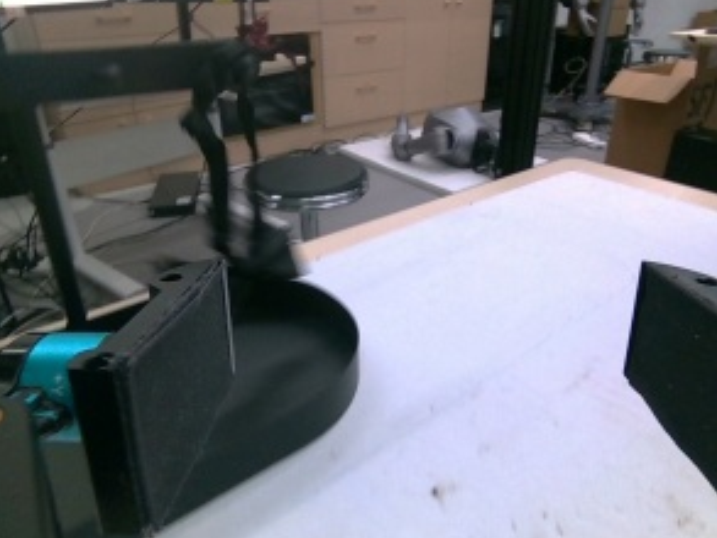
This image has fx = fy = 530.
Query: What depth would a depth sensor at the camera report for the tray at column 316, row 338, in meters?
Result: approx. 0.37 m
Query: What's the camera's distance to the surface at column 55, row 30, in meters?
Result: approx. 2.13 m
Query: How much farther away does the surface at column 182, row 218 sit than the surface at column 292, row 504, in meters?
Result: approx. 1.99 m
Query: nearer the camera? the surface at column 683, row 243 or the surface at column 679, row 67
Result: the surface at column 683, row 243
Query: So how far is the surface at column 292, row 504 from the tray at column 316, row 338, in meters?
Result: approx. 0.13 m
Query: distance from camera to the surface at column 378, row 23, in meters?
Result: approx. 3.06 m
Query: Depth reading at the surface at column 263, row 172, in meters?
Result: approx. 1.41 m
